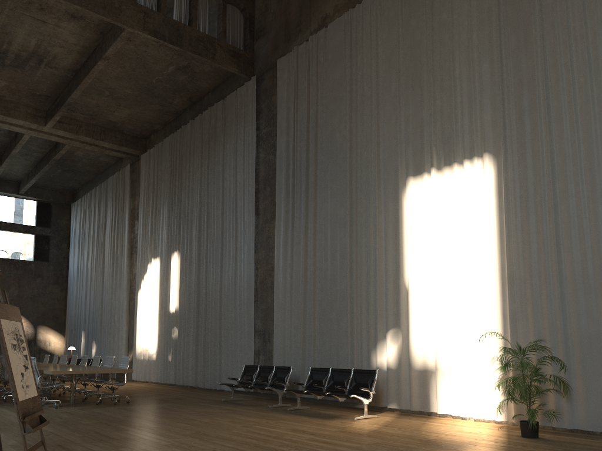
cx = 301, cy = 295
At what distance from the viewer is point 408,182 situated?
9.77m

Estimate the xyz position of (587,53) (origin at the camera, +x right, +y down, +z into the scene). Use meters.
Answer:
(4.13, -3.50, 7.47)

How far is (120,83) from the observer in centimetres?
1595

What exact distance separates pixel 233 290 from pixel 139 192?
28.2ft

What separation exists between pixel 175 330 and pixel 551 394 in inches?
472

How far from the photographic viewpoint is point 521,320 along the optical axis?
7955mm

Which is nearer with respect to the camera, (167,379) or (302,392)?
(302,392)

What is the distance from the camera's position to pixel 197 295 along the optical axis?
15.7m

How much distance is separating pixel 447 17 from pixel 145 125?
12753 millimetres

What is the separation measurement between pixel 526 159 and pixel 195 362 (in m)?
10.8

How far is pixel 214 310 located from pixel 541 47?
1024cm

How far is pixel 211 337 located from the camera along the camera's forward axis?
14980 millimetres

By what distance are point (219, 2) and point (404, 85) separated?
713 centimetres

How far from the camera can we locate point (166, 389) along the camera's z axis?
1541 cm

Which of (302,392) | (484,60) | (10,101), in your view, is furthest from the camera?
(10,101)

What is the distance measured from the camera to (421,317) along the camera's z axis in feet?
30.8

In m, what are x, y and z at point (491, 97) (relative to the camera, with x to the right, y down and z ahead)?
(3.18, -3.31, 8.64)

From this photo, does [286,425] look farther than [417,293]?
No

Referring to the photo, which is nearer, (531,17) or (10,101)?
(531,17)

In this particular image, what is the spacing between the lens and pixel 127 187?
2084 centimetres

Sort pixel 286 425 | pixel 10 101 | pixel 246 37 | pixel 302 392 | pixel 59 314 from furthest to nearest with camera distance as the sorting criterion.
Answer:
pixel 59 314 → pixel 10 101 → pixel 246 37 → pixel 302 392 → pixel 286 425

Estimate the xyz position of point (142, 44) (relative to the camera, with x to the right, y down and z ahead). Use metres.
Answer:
(-4.26, -6.76, 13.90)

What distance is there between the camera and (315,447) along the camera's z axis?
20.4 ft
